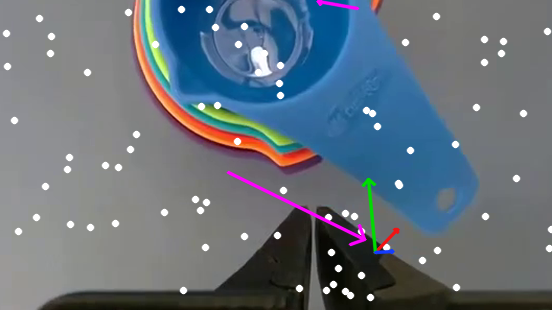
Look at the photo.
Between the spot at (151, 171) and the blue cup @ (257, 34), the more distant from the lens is the spot at (151, 171).
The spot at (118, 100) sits 18.5 centimetres from the camera.
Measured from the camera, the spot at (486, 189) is 19.2 centimetres away.
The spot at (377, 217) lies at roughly 19.2 centimetres from the camera.
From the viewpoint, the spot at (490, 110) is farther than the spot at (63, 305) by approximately 15.4 centimetres.
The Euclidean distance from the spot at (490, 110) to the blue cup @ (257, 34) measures 14.3 centimetres.
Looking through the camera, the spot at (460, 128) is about 19.0 centimetres away.
